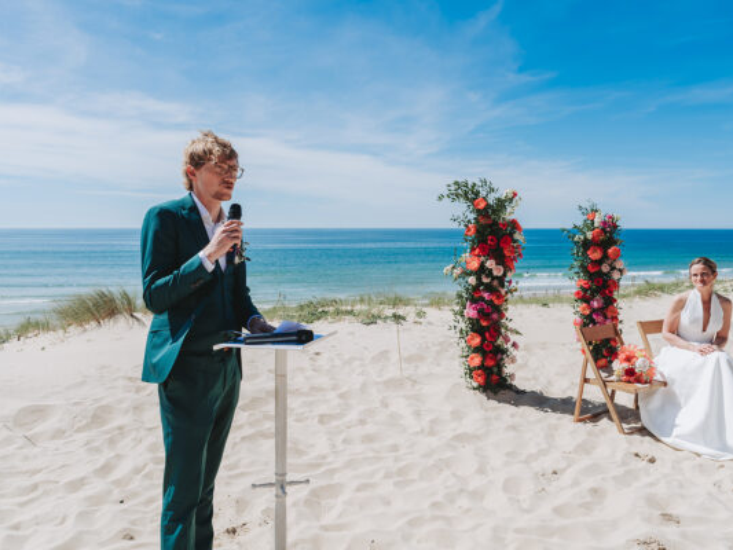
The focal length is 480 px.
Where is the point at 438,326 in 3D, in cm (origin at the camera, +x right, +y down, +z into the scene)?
(143, 104, 960)

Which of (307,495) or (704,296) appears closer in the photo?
(307,495)

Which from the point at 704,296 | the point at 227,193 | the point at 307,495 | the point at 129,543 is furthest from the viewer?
the point at 704,296

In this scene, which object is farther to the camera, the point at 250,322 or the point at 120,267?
the point at 120,267

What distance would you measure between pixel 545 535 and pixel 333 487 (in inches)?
59.8

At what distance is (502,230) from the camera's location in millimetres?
5584

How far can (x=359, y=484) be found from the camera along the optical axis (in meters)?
3.68

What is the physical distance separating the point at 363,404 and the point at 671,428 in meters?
3.08

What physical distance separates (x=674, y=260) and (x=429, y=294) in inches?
1812

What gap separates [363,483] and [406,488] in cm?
33

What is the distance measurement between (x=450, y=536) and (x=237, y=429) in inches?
99.1

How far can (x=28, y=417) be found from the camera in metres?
4.83

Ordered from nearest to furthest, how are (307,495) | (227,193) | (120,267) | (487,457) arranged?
1. (227,193)
2. (307,495)
3. (487,457)
4. (120,267)

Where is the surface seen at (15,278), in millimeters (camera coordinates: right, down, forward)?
(-23666, 236, 32347)

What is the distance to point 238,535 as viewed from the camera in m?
3.10

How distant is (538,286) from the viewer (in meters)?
24.7

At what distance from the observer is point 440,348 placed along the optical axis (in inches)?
310

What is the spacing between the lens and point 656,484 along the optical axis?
364 cm

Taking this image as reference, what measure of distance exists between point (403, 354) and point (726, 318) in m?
4.12

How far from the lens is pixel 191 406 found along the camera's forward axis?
2073 mm

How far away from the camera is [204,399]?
209 centimetres

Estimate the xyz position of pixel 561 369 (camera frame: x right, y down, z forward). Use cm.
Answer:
(286, 138, 701)
